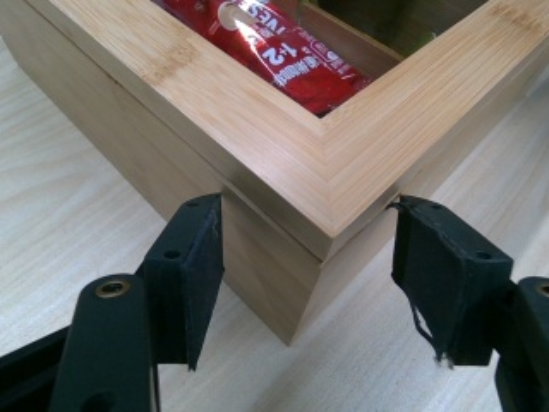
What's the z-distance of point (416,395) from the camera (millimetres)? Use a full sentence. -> Point (416,395) appears at a camera distance of 138 millimetres.
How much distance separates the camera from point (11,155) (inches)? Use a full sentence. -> Point (11,155) is at a depth of 7.5 inches.
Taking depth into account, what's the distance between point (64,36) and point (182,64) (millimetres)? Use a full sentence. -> A straight line from point (64,36) to point (182,64) would be 56 millimetres long.
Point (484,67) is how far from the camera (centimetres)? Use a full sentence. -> From the lens, point (484,67) is about 10.8 centimetres away.
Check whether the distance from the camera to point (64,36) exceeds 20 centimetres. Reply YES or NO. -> NO
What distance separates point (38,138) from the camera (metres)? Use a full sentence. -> The camera sees point (38,138) at a depth of 0.197 metres.
